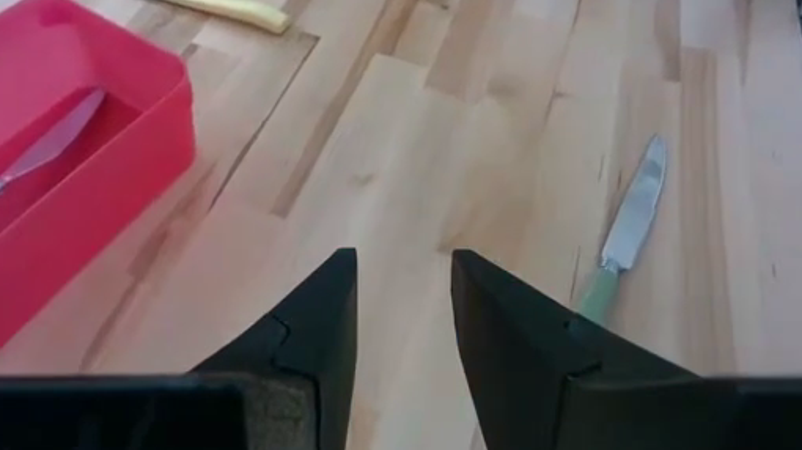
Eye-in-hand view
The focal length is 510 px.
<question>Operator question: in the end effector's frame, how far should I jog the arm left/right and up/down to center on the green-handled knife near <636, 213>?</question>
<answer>right: 15.7 cm, then down: 6.8 cm</answer>
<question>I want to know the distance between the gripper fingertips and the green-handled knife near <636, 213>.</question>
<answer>25.3 cm</answer>
